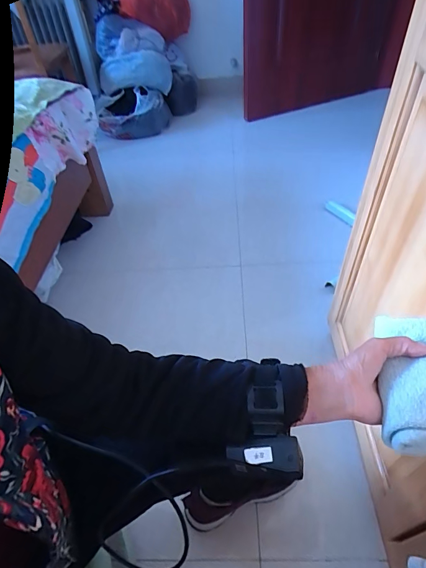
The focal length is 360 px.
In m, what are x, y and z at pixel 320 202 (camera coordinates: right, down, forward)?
(0.405, -0.308, 1.363)

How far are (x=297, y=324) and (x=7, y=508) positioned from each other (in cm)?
92.3

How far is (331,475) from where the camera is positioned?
2.453 feet

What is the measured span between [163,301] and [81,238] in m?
0.396

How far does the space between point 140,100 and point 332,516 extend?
1.601 m

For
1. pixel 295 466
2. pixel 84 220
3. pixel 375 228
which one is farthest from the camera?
pixel 84 220

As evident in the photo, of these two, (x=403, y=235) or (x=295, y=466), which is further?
(x=403, y=235)

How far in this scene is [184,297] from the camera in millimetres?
1186

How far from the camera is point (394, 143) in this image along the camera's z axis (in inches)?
21.05

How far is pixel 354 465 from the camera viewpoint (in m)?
0.735

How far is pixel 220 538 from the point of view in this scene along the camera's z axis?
69.4cm

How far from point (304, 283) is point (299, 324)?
4.89 inches

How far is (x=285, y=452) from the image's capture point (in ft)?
1.058

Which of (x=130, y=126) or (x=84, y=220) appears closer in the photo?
(x=84, y=220)

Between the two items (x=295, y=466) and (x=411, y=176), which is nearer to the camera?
(x=295, y=466)

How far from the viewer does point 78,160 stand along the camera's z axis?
107.6 centimetres

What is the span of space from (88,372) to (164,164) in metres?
1.538

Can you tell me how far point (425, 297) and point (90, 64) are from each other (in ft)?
6.282

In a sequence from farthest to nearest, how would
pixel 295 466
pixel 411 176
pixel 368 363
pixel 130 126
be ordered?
pixel 130 126 > pixel 411 176 > pixel 368 363 > pixel 295 466

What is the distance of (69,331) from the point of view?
320mm

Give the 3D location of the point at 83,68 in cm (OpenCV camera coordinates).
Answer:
(-64.9, -107.8, 180.9)

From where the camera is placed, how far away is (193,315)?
46.75 inches

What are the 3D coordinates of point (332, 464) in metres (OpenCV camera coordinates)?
(0.249, 0.376, 0.753)
